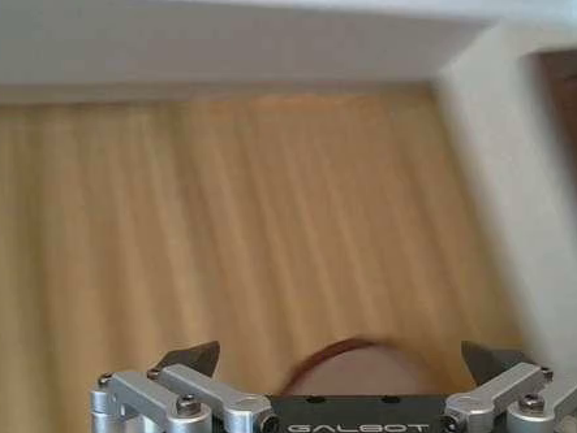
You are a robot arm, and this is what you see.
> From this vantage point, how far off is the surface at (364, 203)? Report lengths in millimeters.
1916 mm
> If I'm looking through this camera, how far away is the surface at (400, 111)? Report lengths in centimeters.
209.8 cm
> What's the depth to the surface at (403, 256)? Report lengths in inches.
74.2 in
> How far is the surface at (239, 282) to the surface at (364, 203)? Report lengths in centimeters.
58.0 cm
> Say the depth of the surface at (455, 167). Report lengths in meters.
2.074 m
